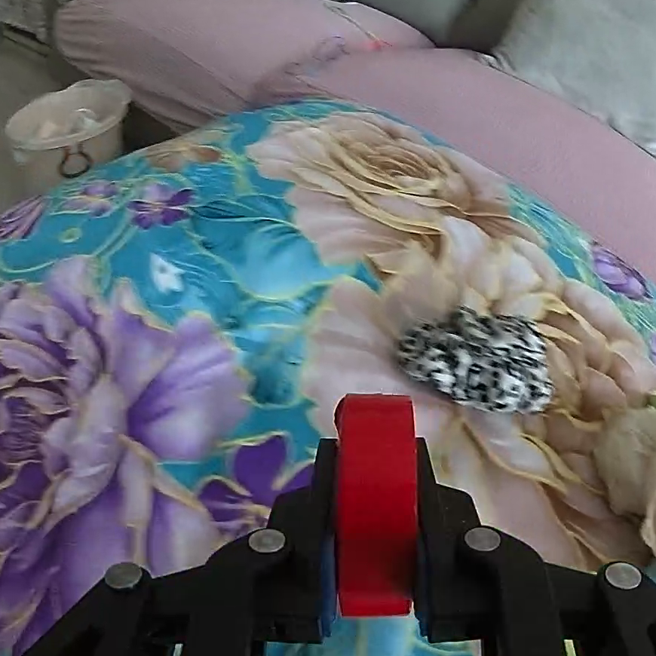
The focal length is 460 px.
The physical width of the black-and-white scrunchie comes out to 47 millimeters.
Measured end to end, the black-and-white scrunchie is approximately 82 millimeters.
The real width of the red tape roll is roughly 15 millimeters.
